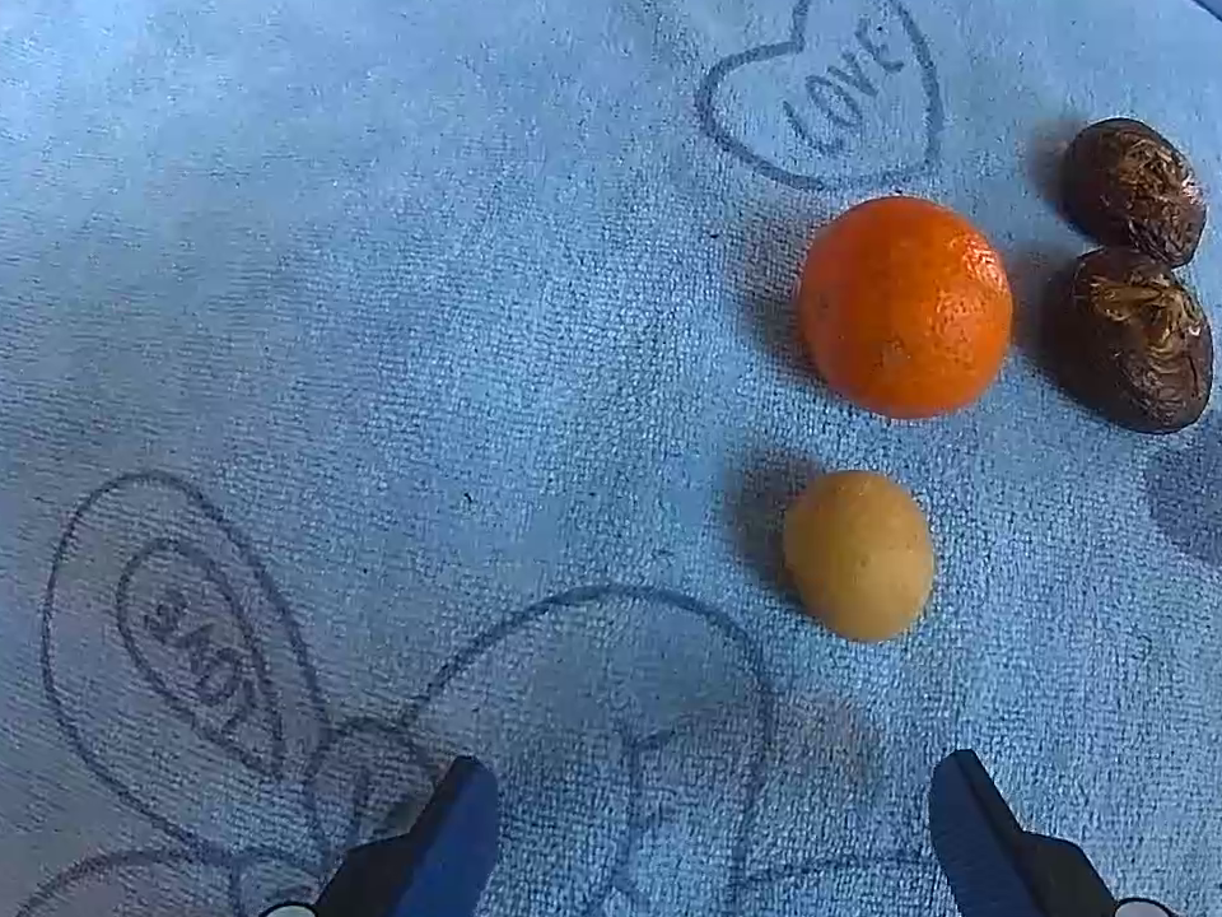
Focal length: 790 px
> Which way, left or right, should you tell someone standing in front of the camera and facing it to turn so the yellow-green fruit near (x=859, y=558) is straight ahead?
left
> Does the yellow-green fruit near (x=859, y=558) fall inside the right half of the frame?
yes
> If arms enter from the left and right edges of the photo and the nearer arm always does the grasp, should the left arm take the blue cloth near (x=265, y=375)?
yes
